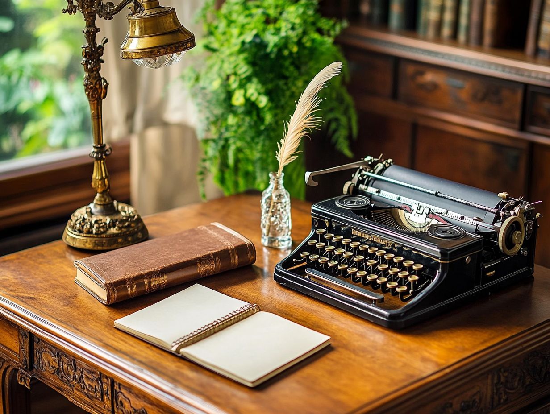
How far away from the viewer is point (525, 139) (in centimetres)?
278

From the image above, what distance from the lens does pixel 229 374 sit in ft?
4.68

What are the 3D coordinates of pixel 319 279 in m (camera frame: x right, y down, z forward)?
(0.10, 0.17, 1.80)

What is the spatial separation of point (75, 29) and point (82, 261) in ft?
4.72

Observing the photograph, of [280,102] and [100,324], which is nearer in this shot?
[100,324]

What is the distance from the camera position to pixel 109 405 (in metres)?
1.61

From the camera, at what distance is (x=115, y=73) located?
9.66 feet

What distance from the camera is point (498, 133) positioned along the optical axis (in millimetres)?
2855

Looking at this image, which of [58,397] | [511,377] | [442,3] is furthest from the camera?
[442,3]

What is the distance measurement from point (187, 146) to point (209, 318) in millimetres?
1715

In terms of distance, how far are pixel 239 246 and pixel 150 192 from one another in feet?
4.64

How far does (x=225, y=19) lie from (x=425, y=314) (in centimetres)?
147

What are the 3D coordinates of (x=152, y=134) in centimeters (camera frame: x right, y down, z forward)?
(-50, -30, 316)

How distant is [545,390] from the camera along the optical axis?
66.7 inches

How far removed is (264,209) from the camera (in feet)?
6.63

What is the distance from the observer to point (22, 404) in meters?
1.96

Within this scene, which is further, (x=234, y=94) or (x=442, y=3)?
(x=442, y=3)

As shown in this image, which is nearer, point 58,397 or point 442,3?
point 58,397

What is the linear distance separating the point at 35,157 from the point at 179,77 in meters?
0.70

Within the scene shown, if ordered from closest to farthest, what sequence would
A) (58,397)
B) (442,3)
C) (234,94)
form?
(58,397) → (234,94) → (442,3)

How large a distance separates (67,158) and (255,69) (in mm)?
948

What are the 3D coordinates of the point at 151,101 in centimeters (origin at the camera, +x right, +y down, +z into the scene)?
(-49, -42, 308)

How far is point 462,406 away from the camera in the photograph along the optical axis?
152 centimetres
